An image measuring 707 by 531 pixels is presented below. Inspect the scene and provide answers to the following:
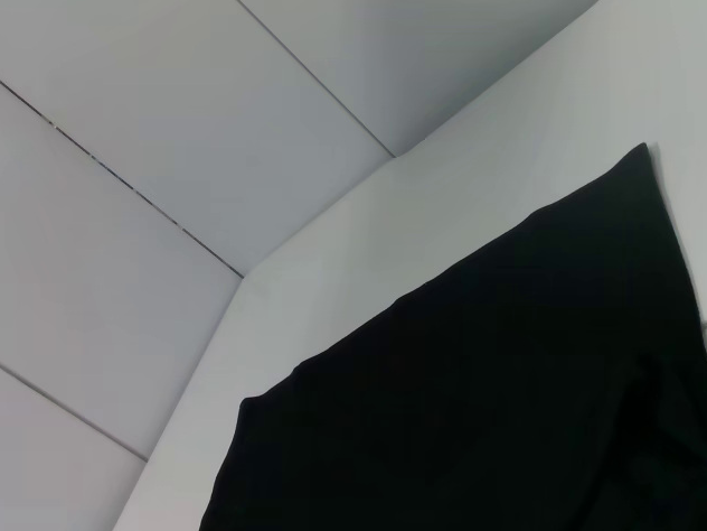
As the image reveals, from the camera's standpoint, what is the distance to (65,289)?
1003 millimetres

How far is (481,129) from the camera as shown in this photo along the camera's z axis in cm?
84.0

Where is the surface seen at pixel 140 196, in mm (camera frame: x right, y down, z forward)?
(-360, -116, 1156)

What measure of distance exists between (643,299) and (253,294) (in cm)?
79.0

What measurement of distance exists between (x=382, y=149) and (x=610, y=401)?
2.312ft

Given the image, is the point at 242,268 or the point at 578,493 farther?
the point at 242,268

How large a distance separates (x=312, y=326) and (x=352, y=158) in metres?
0.332

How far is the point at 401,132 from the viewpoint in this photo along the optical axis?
100.6cm

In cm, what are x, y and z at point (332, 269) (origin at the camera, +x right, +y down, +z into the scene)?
(-2.8, 0.5, 91.4)

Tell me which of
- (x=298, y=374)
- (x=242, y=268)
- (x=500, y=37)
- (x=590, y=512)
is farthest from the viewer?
(x=242, y=268)

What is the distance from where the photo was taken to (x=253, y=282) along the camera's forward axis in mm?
1176

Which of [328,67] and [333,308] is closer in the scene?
[333,308]

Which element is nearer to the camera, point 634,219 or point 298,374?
point 634,219

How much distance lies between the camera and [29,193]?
40.39 inches

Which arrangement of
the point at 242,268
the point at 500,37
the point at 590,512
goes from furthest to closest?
1. the point at 242,268
2. the point at 500,37
3. the point at 590,512

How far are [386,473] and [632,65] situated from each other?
17.38 inches

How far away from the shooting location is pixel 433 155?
35.93 inches

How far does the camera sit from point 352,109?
3.261ft

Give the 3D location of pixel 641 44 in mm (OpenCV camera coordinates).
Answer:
(279, -214, 662)

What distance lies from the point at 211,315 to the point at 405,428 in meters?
0.706

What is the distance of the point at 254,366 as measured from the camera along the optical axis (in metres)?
0.894

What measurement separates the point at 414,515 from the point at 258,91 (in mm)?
714

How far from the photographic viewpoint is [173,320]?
3.642 ft
